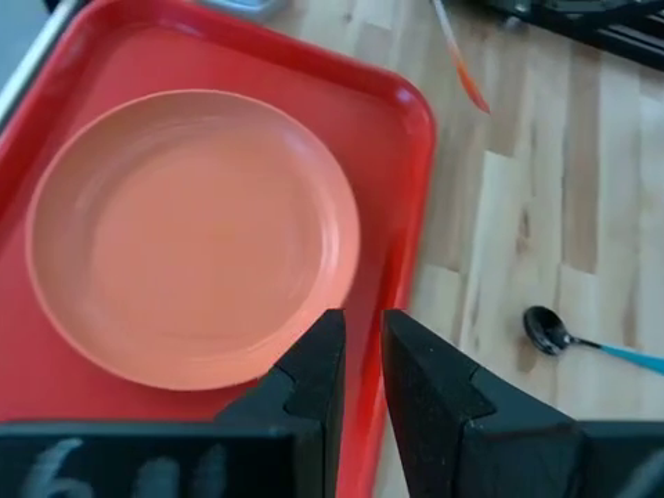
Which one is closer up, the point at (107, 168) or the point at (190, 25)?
The point at (107, 168)
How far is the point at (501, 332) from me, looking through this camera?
16.3 inches
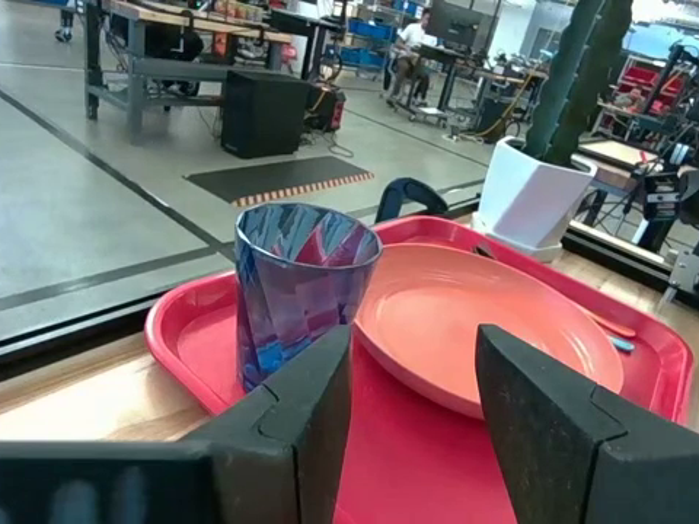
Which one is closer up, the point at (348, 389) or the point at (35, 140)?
The point at (348, 389)
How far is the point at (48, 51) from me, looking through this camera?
179.5 inches
